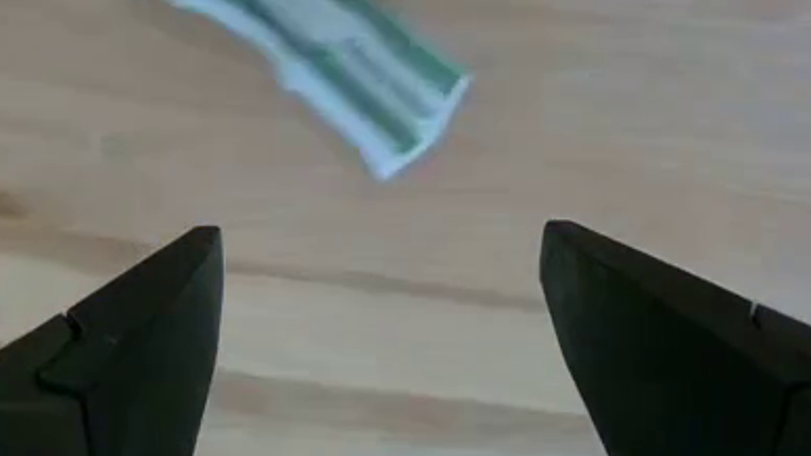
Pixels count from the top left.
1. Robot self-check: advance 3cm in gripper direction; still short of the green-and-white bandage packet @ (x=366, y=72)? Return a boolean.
True
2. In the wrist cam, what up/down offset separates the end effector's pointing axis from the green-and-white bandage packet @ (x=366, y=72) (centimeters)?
Go 1.4cm up.
